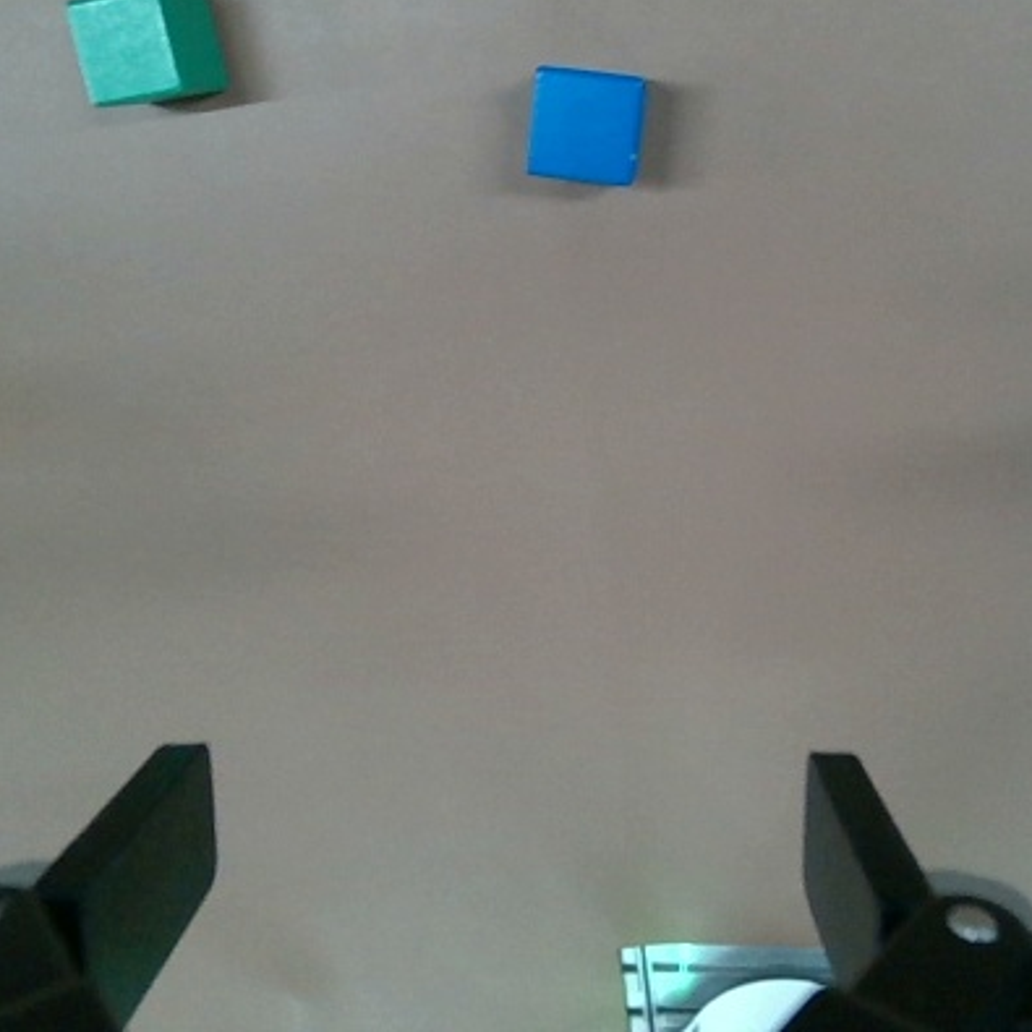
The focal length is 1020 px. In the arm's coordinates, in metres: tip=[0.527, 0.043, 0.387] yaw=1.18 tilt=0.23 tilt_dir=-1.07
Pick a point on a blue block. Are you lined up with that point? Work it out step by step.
Blue block: pixel (589, 111)
Where the gripper would land: (664, 310)
Offset right in the image ~ -0.034 m
Offset up in the image ~ 0.102 m
Image right, in the arm's axes = (cos(yaw), sin(yaw)) = (cos(1.18), sin(1.18)) = (0.381, 0.925)
Image up, in the arm's axes = (-sin(yaw), cos(yaw)) = (-0.925, 0.381)
Move = offset right * image right + offset up * image up = -0.034 * (0.381, 0.925) + 0.102 * (-0.925, 0.381) = (-0.107, 0.007) m
Goal = tip + move = (0.527, 0.043) + (-0.107, 0.007) = (0.420, 0.050) m
Distance to move = sqrt((-0.107)**2 + 0.007**2) = 0.107 m
Lined up (within 0.02 m)? 0.107 >= 0.02, so no
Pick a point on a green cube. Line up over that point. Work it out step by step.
Green cube: pixel (147, 40)
Where the gripper would land: (664, 310)
Offset right in the image ~ -0.243 m
Offset up in the image ~ 0.137 m
Image right, in the arm's axes = (cos(yaw), sin(yaw)) = (cos(1.18), sin(1.18)) = (0.381, 0.925)
Image up, in the arm's axes = (-sin(yaw), cos(yaw)) = (-0.925, 0.381)
Move = offset right * image right + offset up * image up = -0.243 * (0.381, 0.925) + 0.137 * (-0.925, 0.381) = (-0.219, -0.173) m
Goal = tip + move = (0.527, 0.043) + (-0.219, -0.173) = (0.308, -0.130) m
Distance to move = sqrt((-0.219)**2 + (-0.173)**2) = 0.279 m
Lined up before moving (within 0.02 m)? 0.279 >= 0.02, so no
